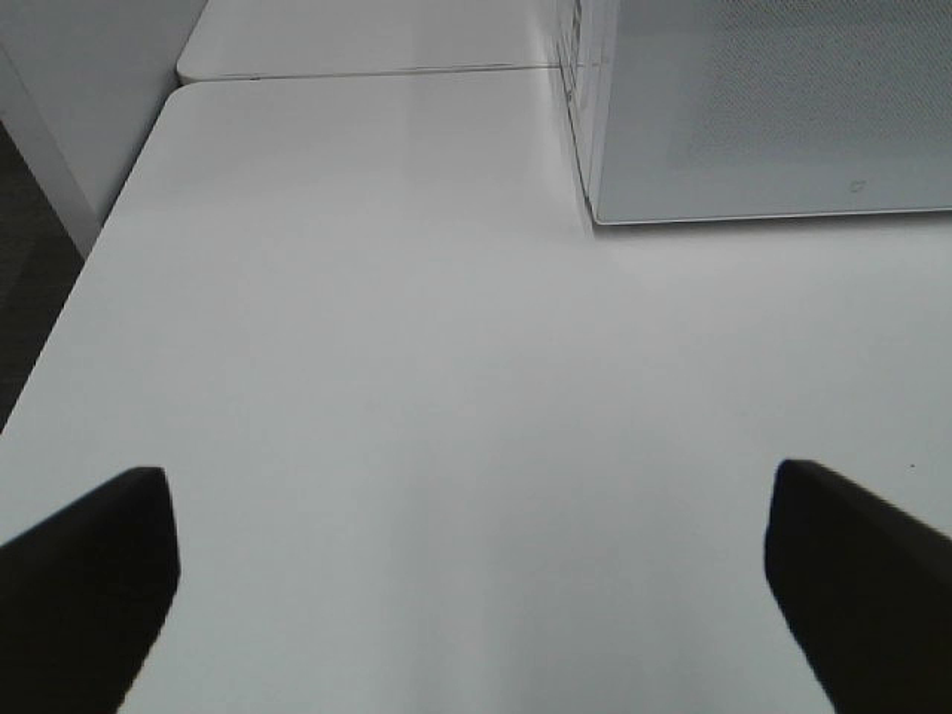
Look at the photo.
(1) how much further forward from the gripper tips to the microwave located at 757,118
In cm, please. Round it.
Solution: 35 cm
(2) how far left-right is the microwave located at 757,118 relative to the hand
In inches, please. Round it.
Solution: 7 in right
